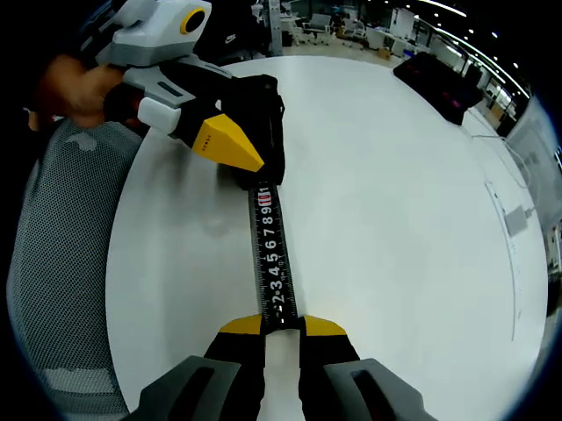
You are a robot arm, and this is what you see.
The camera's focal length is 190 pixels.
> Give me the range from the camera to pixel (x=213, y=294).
Around 13.3 cm.
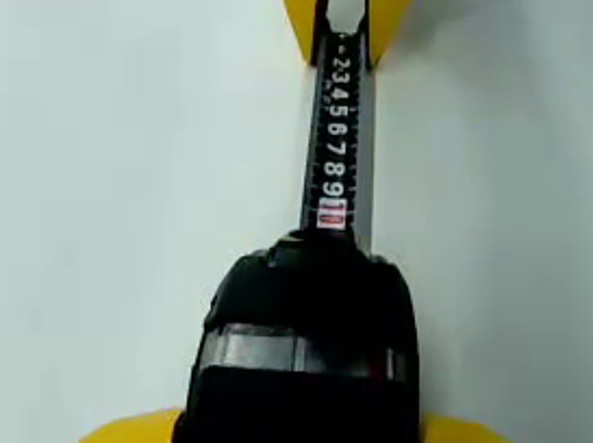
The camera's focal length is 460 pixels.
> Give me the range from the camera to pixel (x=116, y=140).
Around 21.4 cm.
